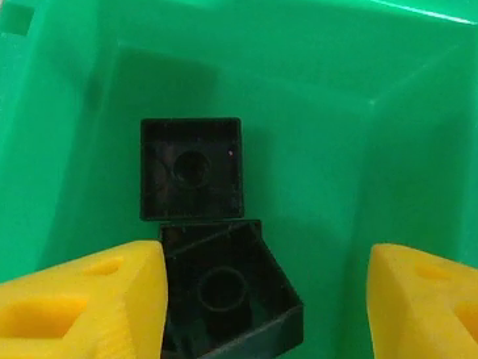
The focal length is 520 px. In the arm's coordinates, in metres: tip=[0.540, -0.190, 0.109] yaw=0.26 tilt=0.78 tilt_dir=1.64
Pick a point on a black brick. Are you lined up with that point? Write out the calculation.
Black brick: at (229, 301)
Spot straight below the gripper: (233, 258)
Gap right in the image ≈ -0.002 m
Gap up in the image ≈ -0.012 m
Image right, in the arm's axes = (cos(yaw), sin(yaw)) = (cos(0.26), sin(0.26)) = (0.966, 0.257)
Image up, in the arm's axes = (-sin(yaw), cos(yaw)) = (-0.257, 0.966)
Move = gap right × image right + gap up × image up = -0.002 × (0.966, 0.257) + (-0.012) × (-0.257, 0.966) = (0.001, -0.012) m
Goal = tip + move = (0.540, -0.190) + (0.001, -0.012) = (0.541, -0.202) m
Length of the move = √(0.001² + (-0.012)²) = 0.012 m
Lined up (within 0.02 m)? 0.012 < 0.02, so yes
